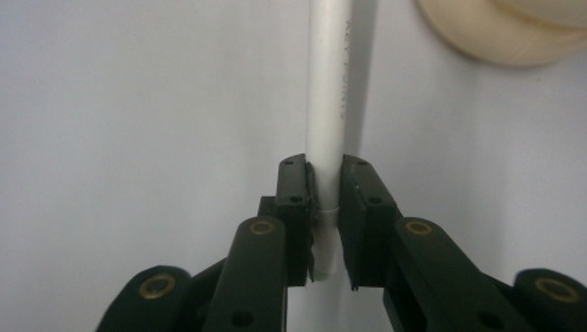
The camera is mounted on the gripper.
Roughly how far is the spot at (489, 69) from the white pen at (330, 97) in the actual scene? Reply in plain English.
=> The real-world distance between the spot at (489, 69) and the white pen at (330, 97) is approximately 12.4 cm.
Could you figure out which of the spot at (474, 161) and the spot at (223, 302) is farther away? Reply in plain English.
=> Of the spot at (474, 161) and the spot at (223, 302), the more remote from the camera is the spot at (474, 161).
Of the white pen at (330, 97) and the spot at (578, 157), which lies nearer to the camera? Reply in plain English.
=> The nearer to the camera, of the white pen at (330, 97) and the spot at (578, 157), is the white pen at (330, 97).
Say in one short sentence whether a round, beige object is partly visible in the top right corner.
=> Yes, part of a round, beige object is visible in the top right corner.
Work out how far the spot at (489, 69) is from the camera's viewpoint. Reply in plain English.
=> The distance from the camera to the spot at (489, 69) is 15.5 cm.
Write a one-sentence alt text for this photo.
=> Black gripper jaws close around a slim white cylindrical object above a plain pale surface.
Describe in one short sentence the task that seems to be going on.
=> A gripper seems to be grasping a thin white stick-like object, perhaps to pick it up or move it.
